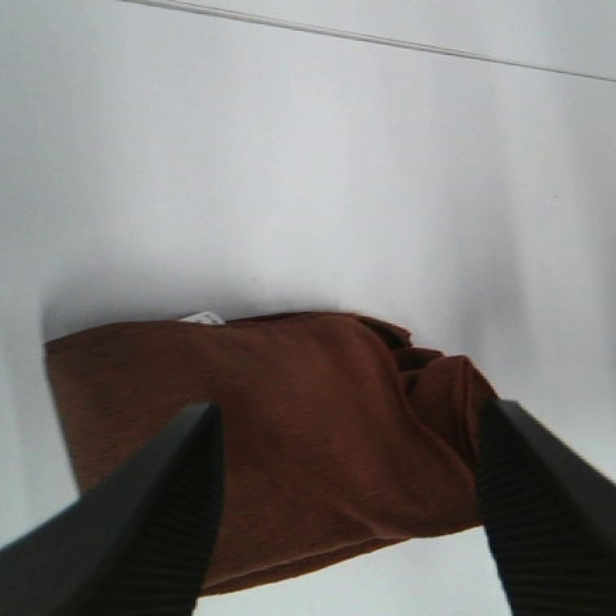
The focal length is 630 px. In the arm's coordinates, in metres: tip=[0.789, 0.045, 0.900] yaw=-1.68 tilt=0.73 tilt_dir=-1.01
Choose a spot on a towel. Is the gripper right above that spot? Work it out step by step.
Towel: at (286, 424)
Going straight down, the gripper lands at: (115, 380)
Gap right in the image ≈ 0.068 m
Gap up in the image ≈ -0.021 m
Image right, in the arm's axes = (cos(yaw), sin(yaw)) = (cos(-1.68), sin(-1.68)) = (-0.109, -0.994)
Image up, in the arm's axes = (-sin(yaw), cos(yaw)) = (0.994, -0.109)
Move = gap right × image right + gap up × image up = 0.068 × (-0.109, -0.994) + (-0.021) × (0.994, -0.109) = (-0.028, -0.065) m
Goal = tip + move = (0.789, 0.045) + (-0.028, -0.065) = (0.761, -0.020) m
Length of the move = √((-0.028)² + (-0.065)²) = 0.071 m
Lined up (within 0.02 m)? 0.071 ≥ 0.02, so no
